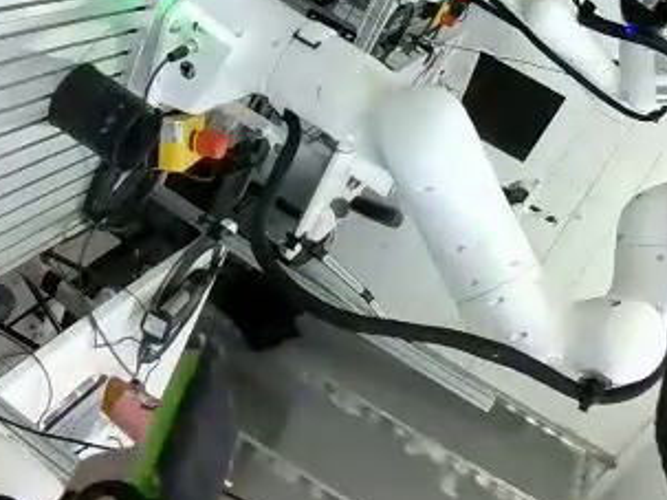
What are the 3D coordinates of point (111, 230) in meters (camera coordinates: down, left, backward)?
(-0.024, 0.323, -1.133)

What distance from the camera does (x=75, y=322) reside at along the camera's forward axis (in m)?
1.06

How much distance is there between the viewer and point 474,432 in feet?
13.49

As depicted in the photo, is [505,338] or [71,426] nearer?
[505,338]

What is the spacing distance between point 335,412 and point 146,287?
2.78 m

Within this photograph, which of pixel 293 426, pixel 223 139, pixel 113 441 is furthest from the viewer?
pixel 293 426

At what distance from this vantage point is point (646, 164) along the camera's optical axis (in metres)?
3.60

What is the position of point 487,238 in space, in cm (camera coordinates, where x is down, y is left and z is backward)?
(-1.1, -16.8, -86.2)

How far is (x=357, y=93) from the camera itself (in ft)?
2.90

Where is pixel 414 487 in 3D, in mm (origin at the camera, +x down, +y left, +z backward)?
(1112, -362, -3604)

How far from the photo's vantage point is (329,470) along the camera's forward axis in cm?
347.1

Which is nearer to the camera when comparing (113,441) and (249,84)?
(249,84)

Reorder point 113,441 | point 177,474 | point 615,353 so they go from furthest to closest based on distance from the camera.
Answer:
point 113,441 → point 615,353 → point 177,474

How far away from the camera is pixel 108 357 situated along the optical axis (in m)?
1.12

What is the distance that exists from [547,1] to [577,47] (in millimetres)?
139

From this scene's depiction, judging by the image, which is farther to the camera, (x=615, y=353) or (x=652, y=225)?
(x=652, y=225)

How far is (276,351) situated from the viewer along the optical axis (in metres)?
3.96

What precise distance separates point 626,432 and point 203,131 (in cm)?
383.7

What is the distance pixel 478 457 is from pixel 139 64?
344.8 cm

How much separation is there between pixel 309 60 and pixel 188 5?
0.16 meters

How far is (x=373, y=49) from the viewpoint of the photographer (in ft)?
6.74

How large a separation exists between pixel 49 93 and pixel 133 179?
0.26 meters

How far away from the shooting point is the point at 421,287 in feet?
13.92
